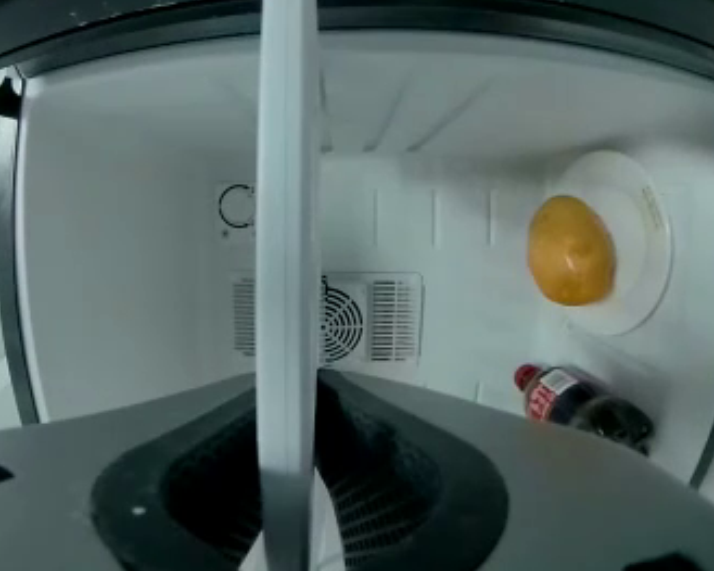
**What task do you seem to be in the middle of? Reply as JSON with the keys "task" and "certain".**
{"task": "reaching into a white compartment, perhaps to pick up or put down an item", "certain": false}

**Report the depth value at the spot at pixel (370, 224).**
282mm

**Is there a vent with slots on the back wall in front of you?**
Yes, there is a slotted vent on the back wall.

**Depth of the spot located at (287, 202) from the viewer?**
73mm

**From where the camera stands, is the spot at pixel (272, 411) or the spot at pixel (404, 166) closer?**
the spot at pixel (272, 411)

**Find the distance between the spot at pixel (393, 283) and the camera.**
294mm

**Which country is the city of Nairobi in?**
Kenya

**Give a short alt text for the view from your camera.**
White compartment with a few items inside

